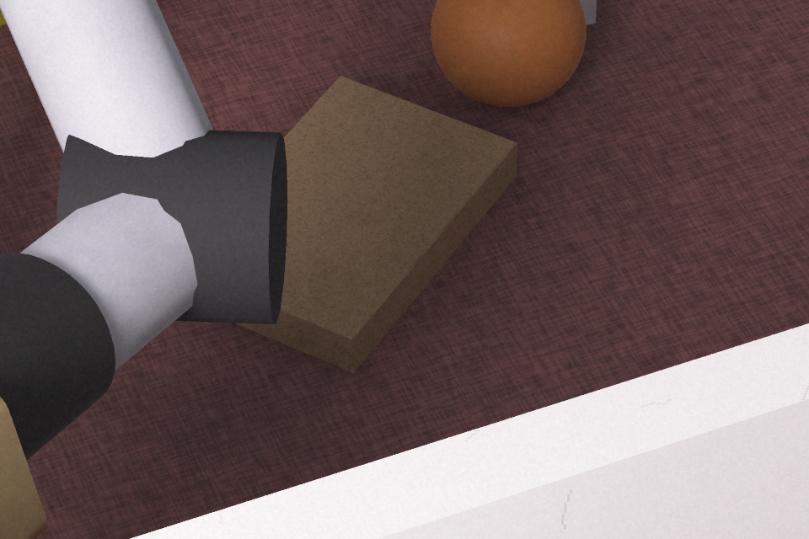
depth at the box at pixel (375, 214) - 1.36 m
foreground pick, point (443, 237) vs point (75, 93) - point (75, 93)
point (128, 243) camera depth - 1.00 m
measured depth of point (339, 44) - 1.48 m
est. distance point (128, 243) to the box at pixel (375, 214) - 0.37 m
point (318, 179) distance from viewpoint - 1.38 m
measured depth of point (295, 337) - 1.33 m
